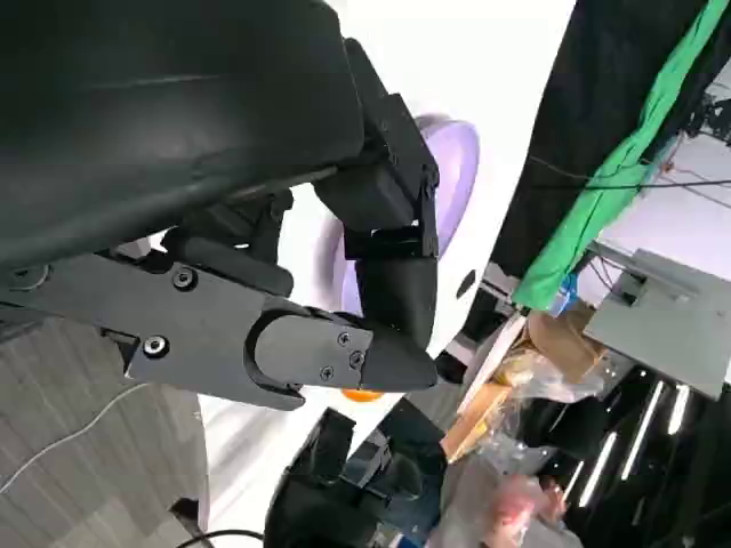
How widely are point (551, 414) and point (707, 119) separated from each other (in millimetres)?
1437

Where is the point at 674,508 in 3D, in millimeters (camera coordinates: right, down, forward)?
(2514, 1944, 3691)

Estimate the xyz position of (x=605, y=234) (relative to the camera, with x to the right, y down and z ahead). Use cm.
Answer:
(116.1, -20.5, 221.9)

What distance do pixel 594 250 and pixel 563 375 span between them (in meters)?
0.423

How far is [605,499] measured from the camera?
4.314 meters

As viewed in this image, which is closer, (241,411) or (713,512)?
(241,411)

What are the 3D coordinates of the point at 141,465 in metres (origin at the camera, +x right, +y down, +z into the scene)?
(-0.743, 0.614, 1.437)

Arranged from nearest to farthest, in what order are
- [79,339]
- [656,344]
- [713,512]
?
[79,339] < [656,344] < [713,512]

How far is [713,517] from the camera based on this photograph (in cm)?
324.7

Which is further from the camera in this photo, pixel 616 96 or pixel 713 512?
pixel 713 512

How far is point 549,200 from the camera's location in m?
0.887

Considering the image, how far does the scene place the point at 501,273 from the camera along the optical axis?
3.443 ft

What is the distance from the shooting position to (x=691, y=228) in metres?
1.971

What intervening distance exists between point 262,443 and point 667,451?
16.054ft

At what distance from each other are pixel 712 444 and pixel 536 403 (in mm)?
2746

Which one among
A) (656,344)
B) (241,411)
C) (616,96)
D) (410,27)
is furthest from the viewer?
(656,344)

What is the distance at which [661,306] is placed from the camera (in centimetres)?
138.7

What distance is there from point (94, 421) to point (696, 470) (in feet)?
14.260

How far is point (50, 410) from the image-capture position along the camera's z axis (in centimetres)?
104.2

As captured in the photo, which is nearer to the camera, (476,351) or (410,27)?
(410,27)

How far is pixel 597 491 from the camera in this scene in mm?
4643

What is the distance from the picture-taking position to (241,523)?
0.510m

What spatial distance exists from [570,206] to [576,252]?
13.5cm
